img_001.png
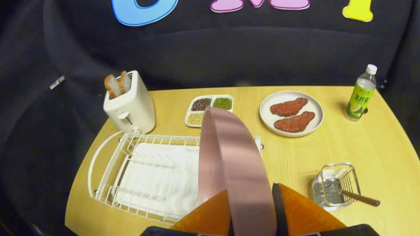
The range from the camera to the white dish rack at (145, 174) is 48 centimetres.
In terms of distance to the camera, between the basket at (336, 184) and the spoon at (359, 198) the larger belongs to the basket.
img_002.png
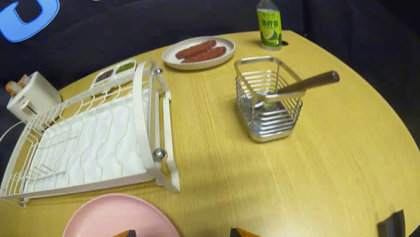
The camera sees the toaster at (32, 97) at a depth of 35 centimetres.
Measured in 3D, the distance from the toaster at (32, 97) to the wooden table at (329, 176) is 68 centimetres.
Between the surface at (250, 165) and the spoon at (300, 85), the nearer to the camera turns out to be the spoon at (300, 85).
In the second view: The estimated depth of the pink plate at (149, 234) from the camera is 18 centimetres.
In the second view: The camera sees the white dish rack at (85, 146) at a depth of 32 centimetres.
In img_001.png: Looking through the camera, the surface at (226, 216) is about 9 centimetres away.
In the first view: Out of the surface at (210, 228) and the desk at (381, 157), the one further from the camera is the desk at (381, 157).
